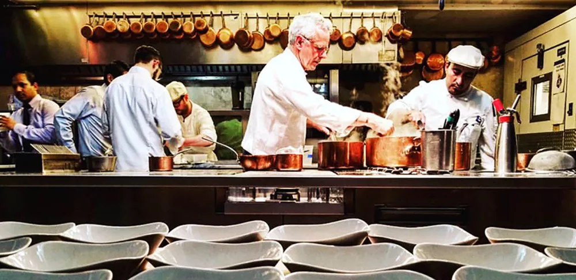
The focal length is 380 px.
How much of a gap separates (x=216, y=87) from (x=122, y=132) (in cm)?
146

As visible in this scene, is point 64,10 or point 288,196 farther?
point 64,10

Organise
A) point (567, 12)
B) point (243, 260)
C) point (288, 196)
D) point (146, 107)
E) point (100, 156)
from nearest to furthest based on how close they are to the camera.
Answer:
point (243, 260) → point (288, 196) → point (100, 156) → point (146, 107) → point (567, 12)

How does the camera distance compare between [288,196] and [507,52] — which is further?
[507,52]

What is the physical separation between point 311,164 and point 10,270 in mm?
2223

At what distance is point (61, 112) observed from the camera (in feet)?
9.29

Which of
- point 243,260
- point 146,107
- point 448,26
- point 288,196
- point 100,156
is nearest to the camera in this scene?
point 243,260

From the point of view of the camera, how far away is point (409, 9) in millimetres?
3576

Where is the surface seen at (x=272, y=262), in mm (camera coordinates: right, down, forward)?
(-28, 228, 709)

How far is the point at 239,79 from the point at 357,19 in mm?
1228

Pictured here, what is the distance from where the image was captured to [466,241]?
0.88 metres

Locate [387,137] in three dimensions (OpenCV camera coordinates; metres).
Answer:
(0.40, -0.01, 1.53)

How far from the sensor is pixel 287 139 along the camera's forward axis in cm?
214

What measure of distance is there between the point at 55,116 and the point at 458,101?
2.95m

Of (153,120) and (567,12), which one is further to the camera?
(567,12)

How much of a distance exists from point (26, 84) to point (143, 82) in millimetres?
1762

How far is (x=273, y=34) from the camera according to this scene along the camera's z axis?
3426 mm

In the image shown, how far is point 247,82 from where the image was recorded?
12.1 ft

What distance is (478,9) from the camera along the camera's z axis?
3.56m

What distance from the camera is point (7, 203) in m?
1.42

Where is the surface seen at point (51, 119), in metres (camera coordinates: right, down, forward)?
(-2.19, -0.19, 3.53)

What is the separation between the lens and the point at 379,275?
632 mm

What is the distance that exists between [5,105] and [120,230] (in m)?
3.78
